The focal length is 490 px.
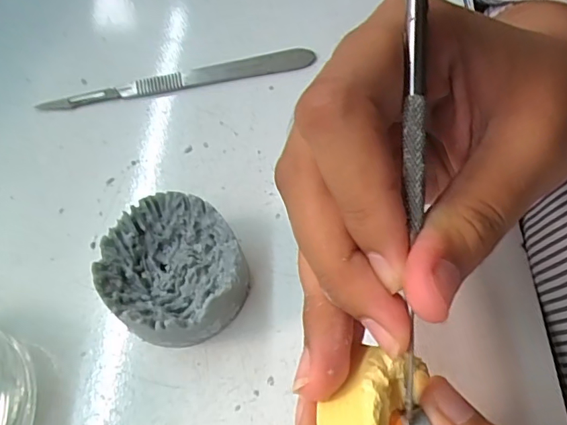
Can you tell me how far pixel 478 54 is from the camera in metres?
0.122

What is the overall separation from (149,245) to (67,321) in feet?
0.143

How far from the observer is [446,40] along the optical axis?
11.6cm

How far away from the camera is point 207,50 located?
401mm

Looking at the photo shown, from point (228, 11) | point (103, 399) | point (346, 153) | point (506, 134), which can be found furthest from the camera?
point (228, 11)

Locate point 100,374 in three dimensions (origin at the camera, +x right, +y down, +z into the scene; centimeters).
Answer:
(-6.7, 6.0, 17.9)

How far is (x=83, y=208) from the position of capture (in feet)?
0.705

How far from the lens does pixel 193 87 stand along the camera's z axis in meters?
0.246

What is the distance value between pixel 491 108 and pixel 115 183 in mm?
160

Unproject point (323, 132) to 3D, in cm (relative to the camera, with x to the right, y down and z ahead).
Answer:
(0.8, -1.7, 10.1)

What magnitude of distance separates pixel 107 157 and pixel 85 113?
0.030 metres

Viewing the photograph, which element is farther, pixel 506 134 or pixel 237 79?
pixel 237 79

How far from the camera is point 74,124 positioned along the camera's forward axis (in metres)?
0.238

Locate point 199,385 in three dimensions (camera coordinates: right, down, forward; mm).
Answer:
(-30, 63, 177)

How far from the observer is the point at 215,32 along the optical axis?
15.12 inches

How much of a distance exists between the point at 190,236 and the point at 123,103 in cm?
9.2

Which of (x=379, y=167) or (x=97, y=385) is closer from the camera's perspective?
(x=379, y=167)

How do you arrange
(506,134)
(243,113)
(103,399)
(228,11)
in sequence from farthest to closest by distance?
(228,11) → (243,113) → (103,399) → (506,134)

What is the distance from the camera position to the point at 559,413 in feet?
0.529

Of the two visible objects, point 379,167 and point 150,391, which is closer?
point 379,167

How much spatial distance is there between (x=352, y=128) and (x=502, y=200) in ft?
0.138

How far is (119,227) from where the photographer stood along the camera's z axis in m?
0.183
